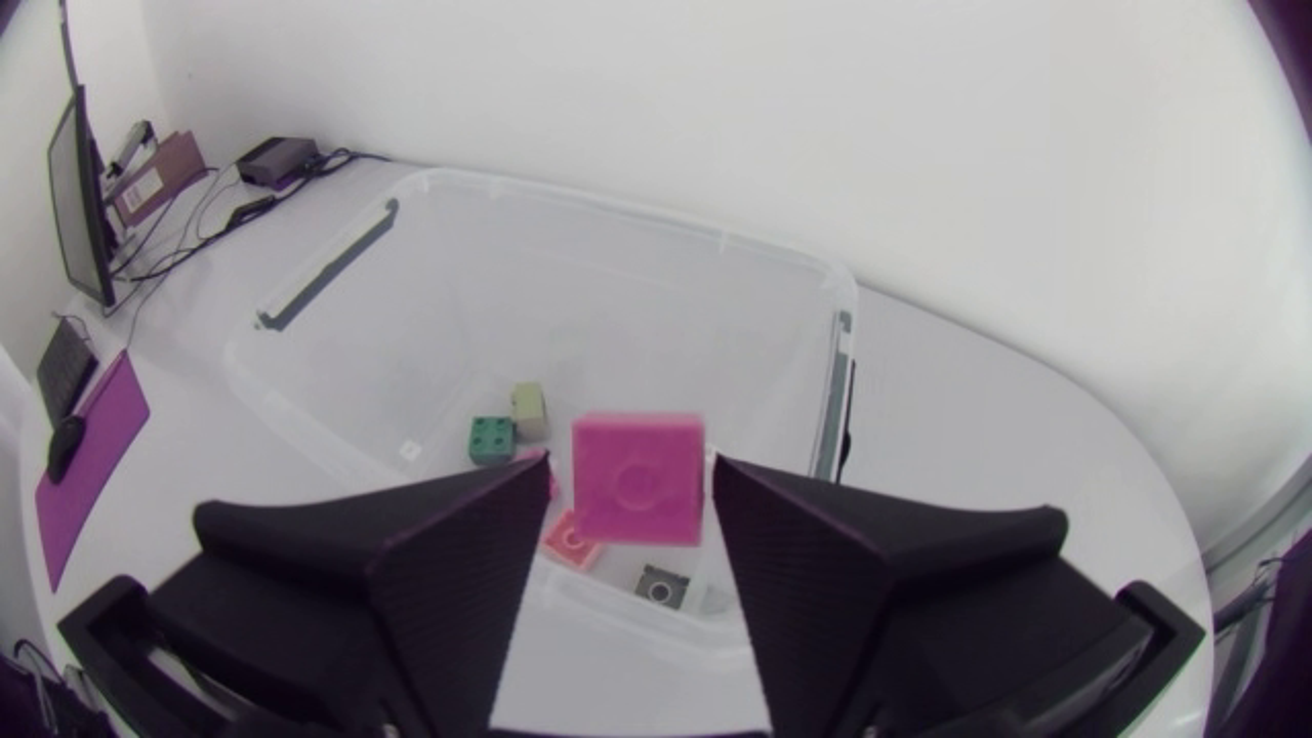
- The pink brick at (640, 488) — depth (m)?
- About 0.121 meters
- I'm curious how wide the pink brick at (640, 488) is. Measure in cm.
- About 3.5 centimeters
